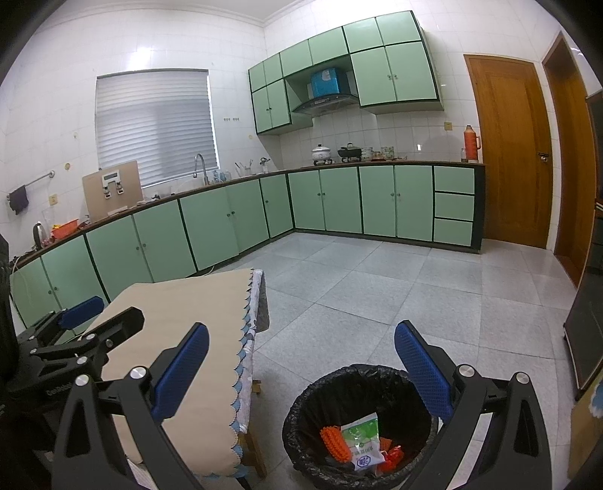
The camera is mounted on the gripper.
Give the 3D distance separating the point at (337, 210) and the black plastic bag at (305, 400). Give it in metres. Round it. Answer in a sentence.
The point at (337, 210) and the black plastic bag at (305, 400) are 2.1 metres apart.
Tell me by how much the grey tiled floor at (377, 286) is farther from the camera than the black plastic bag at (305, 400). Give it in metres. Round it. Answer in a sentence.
The extra depth of the grey tiled floor at (377, 286) over the black plastic bag at (305, 400) is 1.0 metres.
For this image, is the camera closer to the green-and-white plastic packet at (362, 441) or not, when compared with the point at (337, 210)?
Yes
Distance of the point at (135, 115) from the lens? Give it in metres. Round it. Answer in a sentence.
Looking through the camera, the point at (135, 115) is about 1.6 metres away.
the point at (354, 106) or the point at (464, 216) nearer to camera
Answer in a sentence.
Depth-wise, of the point at (354, 106) and the point at (464, 216), the nearer is the point at (464, 216).
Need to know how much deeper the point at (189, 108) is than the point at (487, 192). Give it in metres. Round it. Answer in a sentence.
The front-to-back separation from the point at (487, 192) back to the point at (189, 108) is 0.3 metres.
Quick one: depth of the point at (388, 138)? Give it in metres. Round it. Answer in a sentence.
Seen from the camera, the point at (388, 138) lies at a depth of 2.2 metres.
